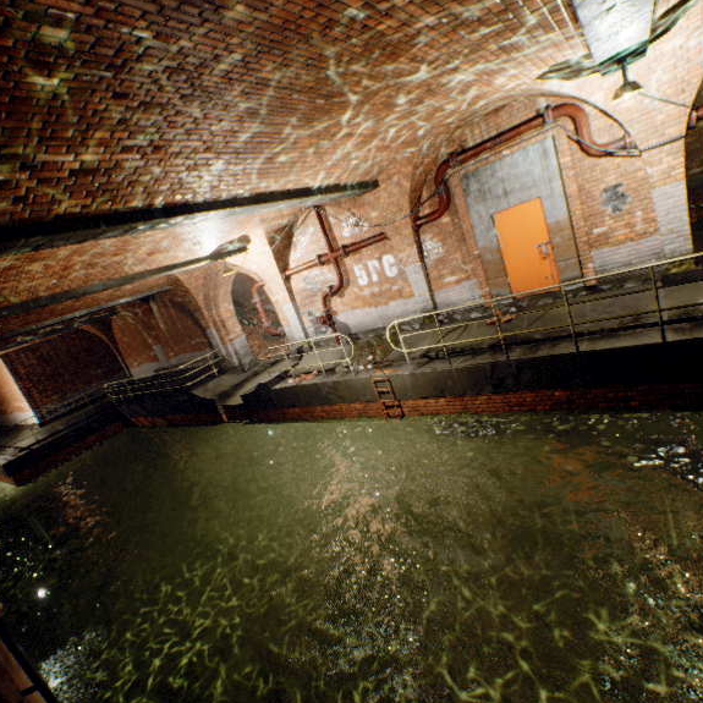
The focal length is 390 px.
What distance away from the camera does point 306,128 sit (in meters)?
5.04

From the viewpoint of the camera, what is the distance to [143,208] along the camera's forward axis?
4719 millimetres

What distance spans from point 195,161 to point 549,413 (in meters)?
7.64

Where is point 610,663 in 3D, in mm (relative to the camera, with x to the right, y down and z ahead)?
(4570, 5503, 6947)

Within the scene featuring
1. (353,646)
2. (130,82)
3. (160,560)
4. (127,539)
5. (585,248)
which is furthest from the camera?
(127,539)

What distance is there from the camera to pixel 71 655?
1172 centimetres

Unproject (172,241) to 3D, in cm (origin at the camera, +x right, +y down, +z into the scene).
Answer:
(-406, -250, 884)

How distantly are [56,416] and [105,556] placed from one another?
7.90m

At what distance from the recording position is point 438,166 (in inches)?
374

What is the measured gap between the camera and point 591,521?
27.7 ft

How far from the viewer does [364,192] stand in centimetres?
921

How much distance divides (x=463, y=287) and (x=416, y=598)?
7.81m

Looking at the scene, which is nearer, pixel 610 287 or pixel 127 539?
pixel 610 287

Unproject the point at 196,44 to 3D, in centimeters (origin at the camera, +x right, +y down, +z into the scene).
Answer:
(-108, -214, 272)

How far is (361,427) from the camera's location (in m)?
11.1

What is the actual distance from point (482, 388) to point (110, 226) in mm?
7288

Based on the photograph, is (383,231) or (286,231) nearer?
(383,231)

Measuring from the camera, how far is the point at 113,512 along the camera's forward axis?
19044 mm

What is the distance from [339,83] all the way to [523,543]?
9.85m

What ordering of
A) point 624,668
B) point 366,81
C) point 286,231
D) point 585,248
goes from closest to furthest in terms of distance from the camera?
point 366,81 < point 624,668 < point 585,248 < point 286,231

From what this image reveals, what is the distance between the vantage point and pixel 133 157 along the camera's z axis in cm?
377

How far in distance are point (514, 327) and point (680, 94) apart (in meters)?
4.82

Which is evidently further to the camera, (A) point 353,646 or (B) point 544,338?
(A) point 353,646
